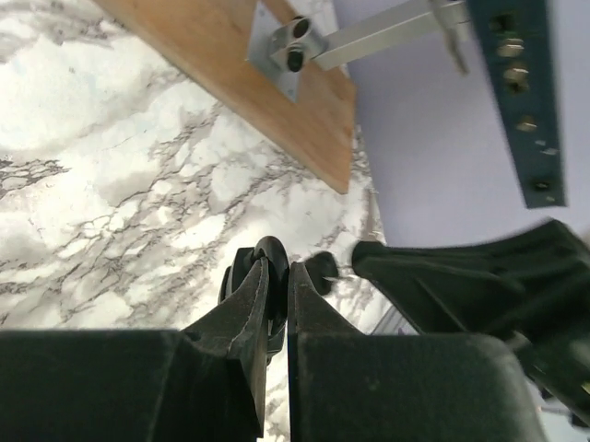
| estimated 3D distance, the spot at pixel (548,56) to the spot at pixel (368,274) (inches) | 7.6 |
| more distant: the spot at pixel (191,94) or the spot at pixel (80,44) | spot at pixel (191,94) |
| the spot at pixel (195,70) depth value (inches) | 14.8 |
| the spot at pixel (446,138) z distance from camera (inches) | 26.4 |
